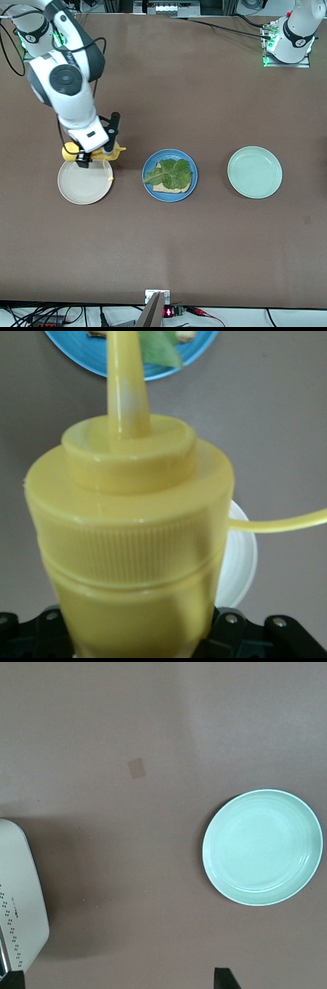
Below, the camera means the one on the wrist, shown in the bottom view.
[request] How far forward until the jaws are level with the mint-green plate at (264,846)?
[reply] Approximately 15.3in.
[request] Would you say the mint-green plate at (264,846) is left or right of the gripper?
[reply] Right.
